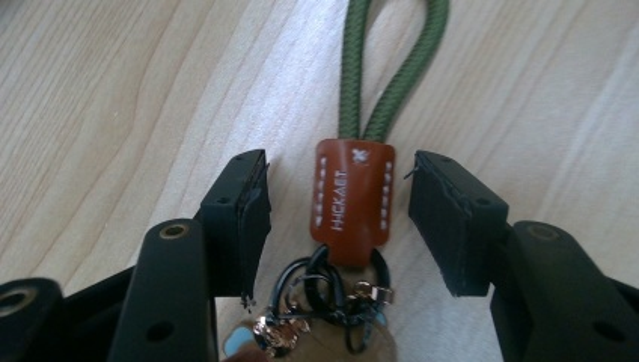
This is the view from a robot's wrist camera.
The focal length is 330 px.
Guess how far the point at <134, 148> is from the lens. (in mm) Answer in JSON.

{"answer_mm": 118}

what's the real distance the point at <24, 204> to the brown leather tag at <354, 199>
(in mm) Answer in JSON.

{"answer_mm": 121}

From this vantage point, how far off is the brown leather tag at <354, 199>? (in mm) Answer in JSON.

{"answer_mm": 102}

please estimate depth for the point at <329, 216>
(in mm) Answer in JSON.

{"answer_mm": 104}

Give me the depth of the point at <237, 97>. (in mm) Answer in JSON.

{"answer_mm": 116}

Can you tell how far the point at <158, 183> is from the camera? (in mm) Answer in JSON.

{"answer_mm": 117}

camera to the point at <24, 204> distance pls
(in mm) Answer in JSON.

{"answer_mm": 120}

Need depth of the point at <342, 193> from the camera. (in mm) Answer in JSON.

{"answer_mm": 103}

